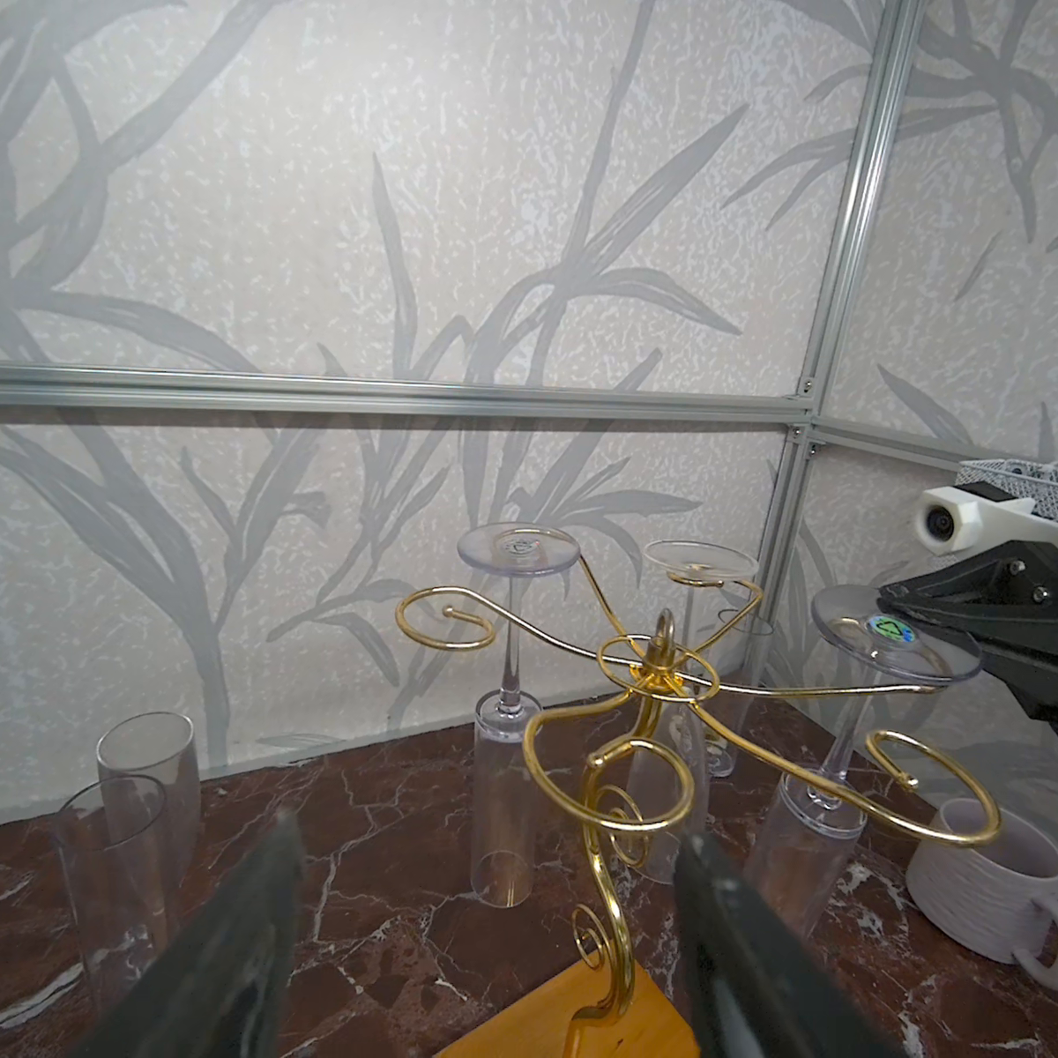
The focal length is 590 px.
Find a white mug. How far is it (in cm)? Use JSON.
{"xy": [985, 890], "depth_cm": 50.9}
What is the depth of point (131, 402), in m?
0.51
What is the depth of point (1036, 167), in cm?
63.9
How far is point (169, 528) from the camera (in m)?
0.58
